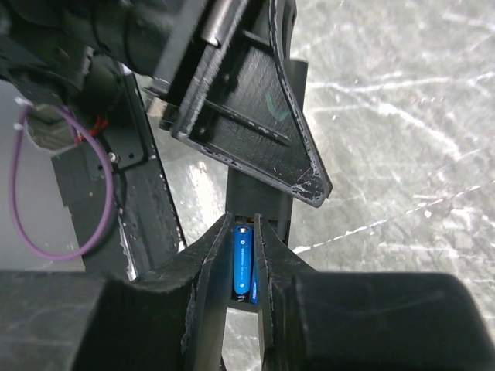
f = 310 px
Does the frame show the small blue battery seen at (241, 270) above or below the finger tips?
below
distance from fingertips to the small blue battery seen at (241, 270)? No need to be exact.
0.03 m
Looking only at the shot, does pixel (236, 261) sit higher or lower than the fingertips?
lower
